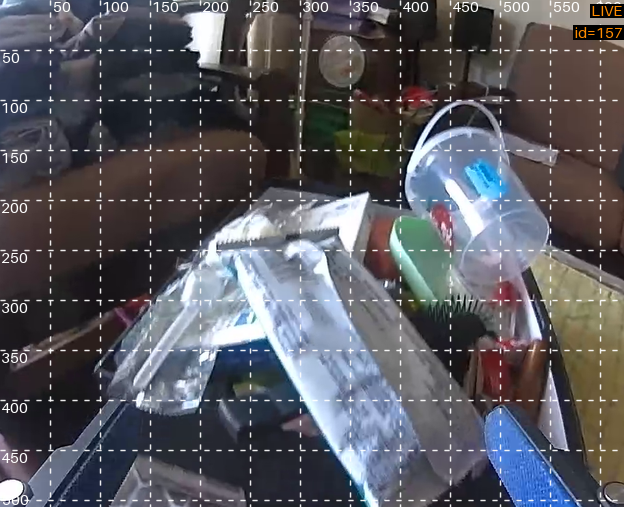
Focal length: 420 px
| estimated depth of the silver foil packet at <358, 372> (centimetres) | 18.3 |
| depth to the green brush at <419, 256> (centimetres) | 34.0 |
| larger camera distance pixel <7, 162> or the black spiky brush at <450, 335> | pixel <7, 162> |
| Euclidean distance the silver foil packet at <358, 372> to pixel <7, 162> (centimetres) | 71.2 |
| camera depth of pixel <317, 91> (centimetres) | 184.1 |
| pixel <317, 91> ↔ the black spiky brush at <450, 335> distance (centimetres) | 177.7 |
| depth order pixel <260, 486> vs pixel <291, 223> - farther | pixel <291, 223> |
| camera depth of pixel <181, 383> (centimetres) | 20.2 |
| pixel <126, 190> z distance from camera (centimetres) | 71.8 |
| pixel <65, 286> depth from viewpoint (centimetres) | 67.0 |
